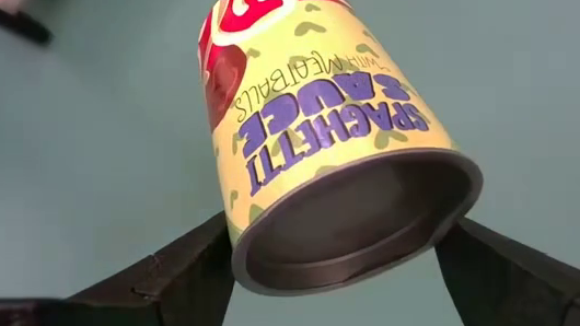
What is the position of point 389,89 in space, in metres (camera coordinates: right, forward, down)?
(0.024, 0.083, -0.018)

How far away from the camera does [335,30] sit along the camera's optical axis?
0.309 feet

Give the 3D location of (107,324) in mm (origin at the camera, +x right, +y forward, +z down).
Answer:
(-24, 48, 21)

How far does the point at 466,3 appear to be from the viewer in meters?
0.223

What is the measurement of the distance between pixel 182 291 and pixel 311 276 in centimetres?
5.1

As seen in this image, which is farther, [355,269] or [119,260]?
[119,260]

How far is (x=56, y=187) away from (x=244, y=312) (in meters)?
0.140

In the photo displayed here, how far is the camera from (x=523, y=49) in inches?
8.70

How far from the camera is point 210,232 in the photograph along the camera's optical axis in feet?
0.291

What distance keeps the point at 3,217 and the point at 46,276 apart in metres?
0.045

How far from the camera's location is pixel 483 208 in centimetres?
21.7

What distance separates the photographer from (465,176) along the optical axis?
8.5 cm

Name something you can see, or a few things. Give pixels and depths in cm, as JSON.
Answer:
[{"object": "spaghetti sauce can", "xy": [329, 143], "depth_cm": 7.3}]

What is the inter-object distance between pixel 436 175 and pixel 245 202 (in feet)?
0.176

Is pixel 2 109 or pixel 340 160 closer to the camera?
pixel 340 160

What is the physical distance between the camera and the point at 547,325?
0.199 feet

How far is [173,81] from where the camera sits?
0.226 m
